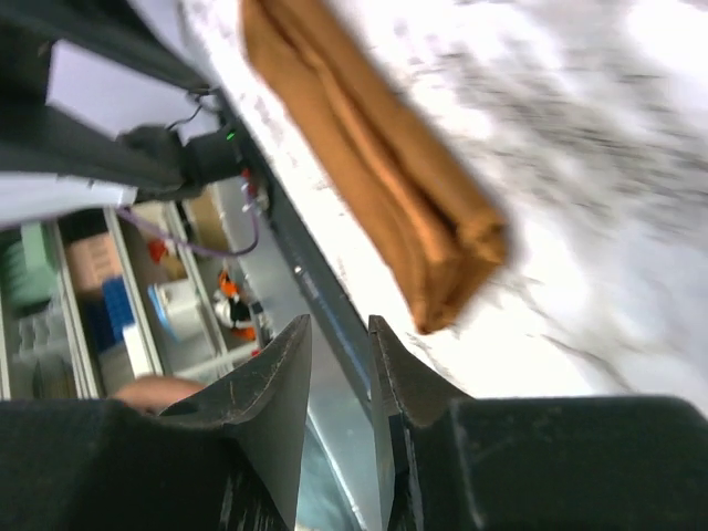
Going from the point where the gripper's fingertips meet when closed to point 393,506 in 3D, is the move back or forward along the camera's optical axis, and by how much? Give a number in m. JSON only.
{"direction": "back", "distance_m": 0.082}

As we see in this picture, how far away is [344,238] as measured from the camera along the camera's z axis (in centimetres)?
34.9

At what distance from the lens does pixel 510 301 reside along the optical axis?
188 millimetres

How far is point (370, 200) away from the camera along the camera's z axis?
0.796 ft

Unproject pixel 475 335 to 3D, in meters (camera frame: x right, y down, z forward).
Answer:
(0.061, 0.035, 0.224)

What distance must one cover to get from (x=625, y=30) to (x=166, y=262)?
276.1cm

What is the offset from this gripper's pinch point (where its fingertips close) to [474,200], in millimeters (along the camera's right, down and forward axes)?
(52, -46, 22)

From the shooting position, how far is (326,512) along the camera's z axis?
0.959m

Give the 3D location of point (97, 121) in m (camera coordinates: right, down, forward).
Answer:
(-0.450, -0.255, 0.746)

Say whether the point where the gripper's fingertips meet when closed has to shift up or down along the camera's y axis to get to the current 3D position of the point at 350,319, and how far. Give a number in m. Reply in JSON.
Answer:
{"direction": "down", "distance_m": 0.030}

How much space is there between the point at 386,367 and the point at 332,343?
412 mm

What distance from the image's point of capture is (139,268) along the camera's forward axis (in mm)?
2517

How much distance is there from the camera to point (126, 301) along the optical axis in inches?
93.42

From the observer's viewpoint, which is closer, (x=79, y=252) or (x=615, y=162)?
(x=615, y=162)

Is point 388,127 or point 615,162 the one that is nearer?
point 615,162

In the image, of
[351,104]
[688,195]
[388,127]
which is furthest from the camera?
[351,104]

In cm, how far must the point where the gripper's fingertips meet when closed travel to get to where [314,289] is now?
33.6

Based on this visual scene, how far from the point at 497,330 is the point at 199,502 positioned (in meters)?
0.173

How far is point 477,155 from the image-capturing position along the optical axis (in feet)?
0.571

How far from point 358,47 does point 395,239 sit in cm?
10.2

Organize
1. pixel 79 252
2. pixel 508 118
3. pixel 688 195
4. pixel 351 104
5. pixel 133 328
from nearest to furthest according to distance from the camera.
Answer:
pixel 688 195 < pixel 508 118 < pixel 351 104 < pixel 133 328 < pixel 79 252

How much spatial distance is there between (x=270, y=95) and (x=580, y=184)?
1.059 ft

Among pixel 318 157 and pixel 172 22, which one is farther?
pixel 172 22

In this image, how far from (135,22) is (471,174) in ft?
0.477

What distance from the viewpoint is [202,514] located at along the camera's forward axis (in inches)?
2.21

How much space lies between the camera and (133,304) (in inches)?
91.39

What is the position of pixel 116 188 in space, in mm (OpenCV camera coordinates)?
(-265, -87, 476)
